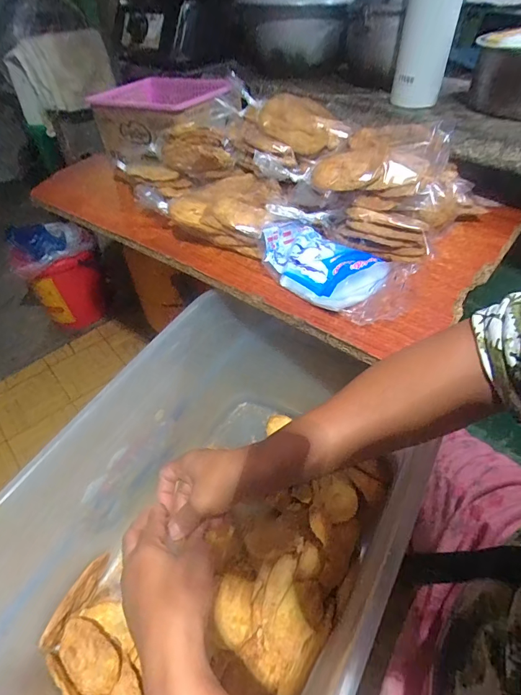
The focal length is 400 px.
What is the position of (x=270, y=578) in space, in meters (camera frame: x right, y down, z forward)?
(0.012, 0.285, 0.491)

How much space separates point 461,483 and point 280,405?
0.928 feet

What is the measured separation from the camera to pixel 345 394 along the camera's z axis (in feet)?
1.129

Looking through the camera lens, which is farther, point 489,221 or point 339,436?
point 489,221

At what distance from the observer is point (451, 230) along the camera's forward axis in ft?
1.747

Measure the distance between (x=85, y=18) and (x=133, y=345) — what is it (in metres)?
1.072

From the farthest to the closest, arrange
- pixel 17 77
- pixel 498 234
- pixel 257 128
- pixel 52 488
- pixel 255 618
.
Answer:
pixel 17 77, pixel 257 128, pixel 498 234, pixel 255 618, pixel 52 488

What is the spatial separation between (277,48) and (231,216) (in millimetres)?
453

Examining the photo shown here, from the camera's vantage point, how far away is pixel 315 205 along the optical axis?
53.2 cm

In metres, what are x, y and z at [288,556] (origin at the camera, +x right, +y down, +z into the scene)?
(0.035, 0.260, 0.494)

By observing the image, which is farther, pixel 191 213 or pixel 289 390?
pixel 289 390

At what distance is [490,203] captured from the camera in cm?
54.6

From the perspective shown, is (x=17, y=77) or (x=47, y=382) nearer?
(x=17, y=77)

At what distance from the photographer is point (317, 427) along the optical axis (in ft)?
1.114

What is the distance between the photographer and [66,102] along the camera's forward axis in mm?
1074

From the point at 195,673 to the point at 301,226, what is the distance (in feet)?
1.524

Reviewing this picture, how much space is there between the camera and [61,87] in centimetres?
104.6

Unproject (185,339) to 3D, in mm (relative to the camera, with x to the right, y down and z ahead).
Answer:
(-97, -10, 513)

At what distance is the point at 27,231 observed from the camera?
4.532 ft

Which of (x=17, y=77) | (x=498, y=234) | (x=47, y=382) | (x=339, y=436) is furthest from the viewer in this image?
(x=47, y=382)

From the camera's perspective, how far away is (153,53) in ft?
3.035

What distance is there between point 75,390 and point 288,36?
3.672 feet

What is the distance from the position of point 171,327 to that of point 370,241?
26.7cm
